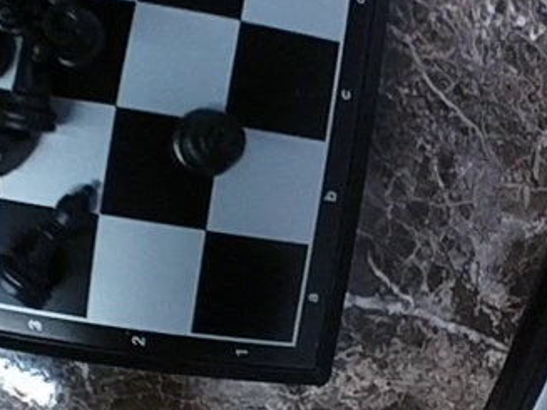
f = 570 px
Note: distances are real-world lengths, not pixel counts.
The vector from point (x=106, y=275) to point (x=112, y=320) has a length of 14 millimetres.
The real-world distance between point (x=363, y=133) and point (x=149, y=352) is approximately 94 millimetres.
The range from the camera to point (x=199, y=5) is 162 millimetres.
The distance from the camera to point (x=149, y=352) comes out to 168 millimetres.
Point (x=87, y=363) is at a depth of 180 millimetres.
